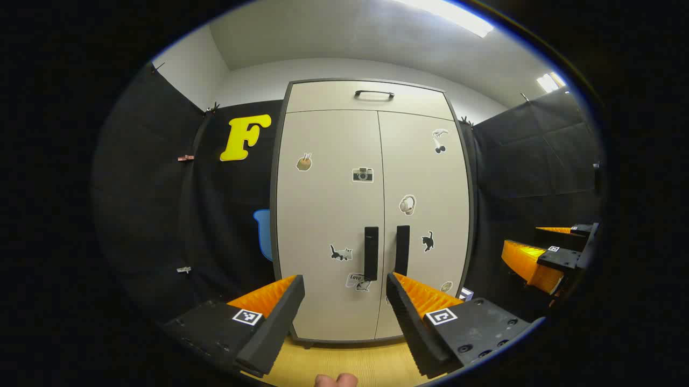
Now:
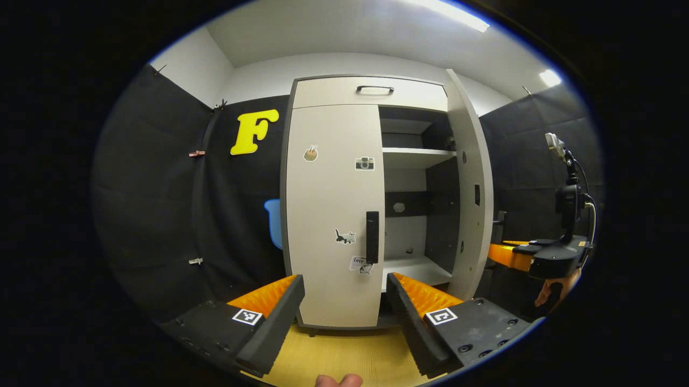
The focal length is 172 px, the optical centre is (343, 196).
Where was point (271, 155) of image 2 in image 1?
[261, 162]
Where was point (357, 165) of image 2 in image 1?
[355, 176]
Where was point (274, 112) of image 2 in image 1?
[267, 117]
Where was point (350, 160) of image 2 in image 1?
[347, 171]
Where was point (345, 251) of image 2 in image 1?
[341, 268]
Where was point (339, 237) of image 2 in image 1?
[334, 254]
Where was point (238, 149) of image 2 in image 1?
[228, 155]
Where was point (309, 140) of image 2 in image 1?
[303, 148]
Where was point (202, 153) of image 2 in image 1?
[191, 158]
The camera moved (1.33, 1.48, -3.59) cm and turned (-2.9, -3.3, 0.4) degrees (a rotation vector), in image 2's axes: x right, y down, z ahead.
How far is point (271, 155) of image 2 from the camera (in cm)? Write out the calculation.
Match in image 1: (261, 162)
Lens distortion: too large to triangulate
Depth by eye: about 84.1 cm
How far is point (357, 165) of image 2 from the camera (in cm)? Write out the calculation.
Match in image 1: (355, 176)
Lens distortion: small
With the camera's turn undone = (355, 176) rotated by (2.9, 3.3, -0.4) degrees = (365, 167)
Disparity in x = 365 - 357 = 8 px, too small to triangulate
Depth by eye: about 43.3 cm
